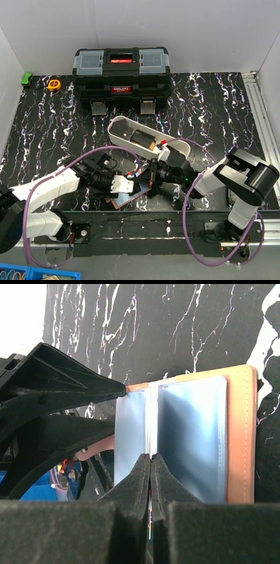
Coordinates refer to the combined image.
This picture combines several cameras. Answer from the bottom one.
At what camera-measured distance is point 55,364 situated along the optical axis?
8.02 inches

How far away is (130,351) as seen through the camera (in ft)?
0.783

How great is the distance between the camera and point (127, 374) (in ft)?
0.800

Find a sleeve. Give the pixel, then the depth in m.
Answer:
(191,436), 0.154 m

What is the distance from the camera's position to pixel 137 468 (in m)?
0.117

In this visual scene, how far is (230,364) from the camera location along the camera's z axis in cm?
13.8

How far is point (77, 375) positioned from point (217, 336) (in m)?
0.113

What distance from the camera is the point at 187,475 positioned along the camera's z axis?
15.7 centimetres

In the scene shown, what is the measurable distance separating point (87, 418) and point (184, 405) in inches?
4.97

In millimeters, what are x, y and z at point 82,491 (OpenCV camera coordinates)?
(-84, 99, 374)

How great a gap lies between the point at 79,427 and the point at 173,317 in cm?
13.2

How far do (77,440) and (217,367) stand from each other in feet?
0.470

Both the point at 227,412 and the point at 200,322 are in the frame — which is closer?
the point at 227,412

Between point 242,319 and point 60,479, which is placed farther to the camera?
point 60,479

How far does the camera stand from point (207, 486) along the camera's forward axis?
0.143m

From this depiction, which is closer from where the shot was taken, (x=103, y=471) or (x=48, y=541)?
(x=48, y=541)

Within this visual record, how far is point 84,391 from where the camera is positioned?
0.657ft

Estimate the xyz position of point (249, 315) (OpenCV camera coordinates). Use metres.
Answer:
(0.057, -0.056, 0.127)
